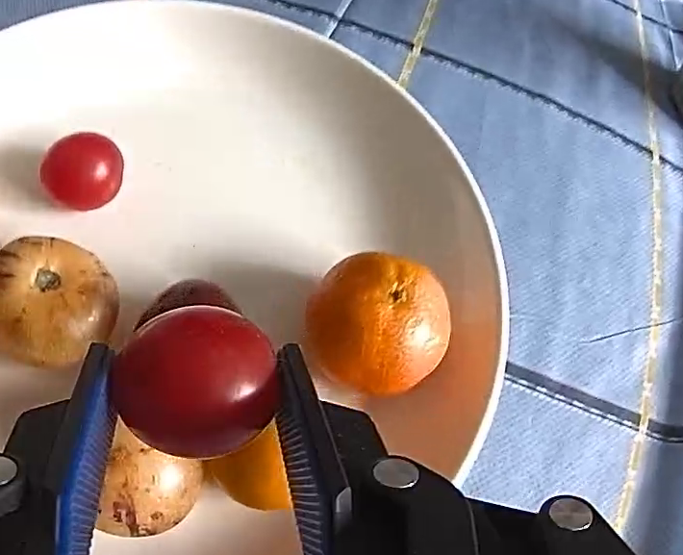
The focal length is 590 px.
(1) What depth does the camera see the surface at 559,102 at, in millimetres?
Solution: 317
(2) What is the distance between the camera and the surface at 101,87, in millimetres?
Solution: 238
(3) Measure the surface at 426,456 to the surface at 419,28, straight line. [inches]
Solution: 9.7
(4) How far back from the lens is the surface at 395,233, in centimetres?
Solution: 23.5
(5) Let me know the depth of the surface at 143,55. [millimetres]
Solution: 243
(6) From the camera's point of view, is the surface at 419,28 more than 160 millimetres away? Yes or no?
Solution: yes
